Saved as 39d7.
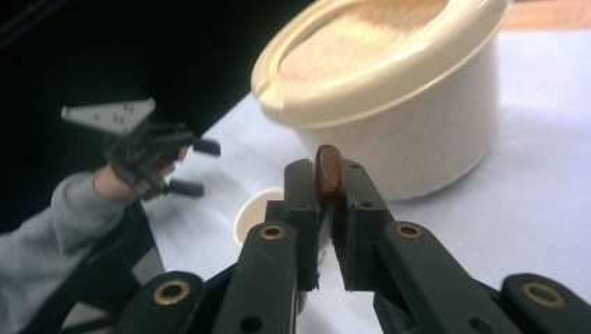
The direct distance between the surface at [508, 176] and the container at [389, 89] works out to 15.1 centimetres.
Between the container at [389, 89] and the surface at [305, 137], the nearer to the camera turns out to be the container at [389, 89].
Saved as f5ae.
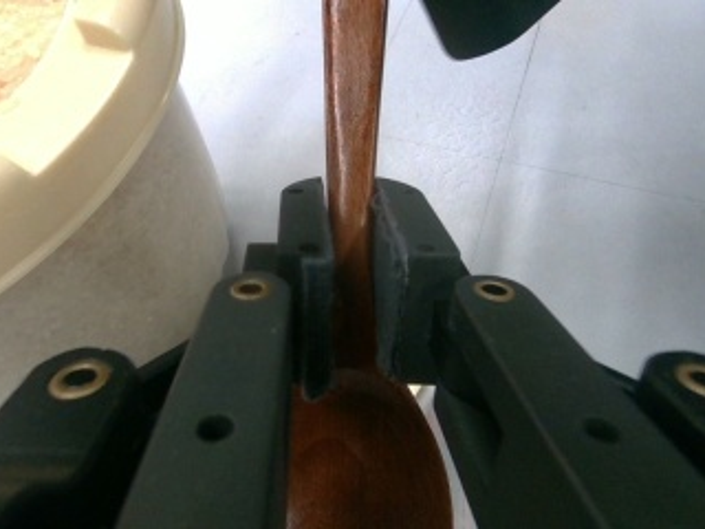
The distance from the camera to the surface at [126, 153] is 12.0 centimetres.
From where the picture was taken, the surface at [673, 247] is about 24.6 centimetres away.
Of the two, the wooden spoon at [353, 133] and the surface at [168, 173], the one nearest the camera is the wooden spoon at [353, 133].
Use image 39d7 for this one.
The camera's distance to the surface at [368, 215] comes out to 7.7 centimetres.
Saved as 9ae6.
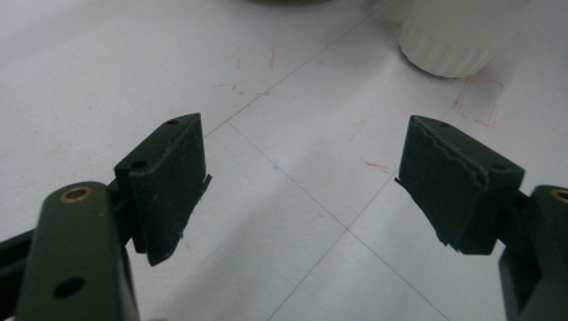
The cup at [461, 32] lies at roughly 16.5 centimetres from the camera.
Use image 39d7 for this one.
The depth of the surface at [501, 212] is 23.2 centimetres.
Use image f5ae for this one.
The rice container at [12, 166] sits 9.9 centimetres from the camera.
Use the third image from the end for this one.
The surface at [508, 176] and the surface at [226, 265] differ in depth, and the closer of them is the surface at [508, 176].
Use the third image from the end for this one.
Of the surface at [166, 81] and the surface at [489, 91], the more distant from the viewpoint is the surface at [166, 81].
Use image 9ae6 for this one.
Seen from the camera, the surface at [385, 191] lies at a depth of 15.8 centimetres.
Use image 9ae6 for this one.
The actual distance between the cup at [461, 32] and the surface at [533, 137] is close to 8.1 centimetres.
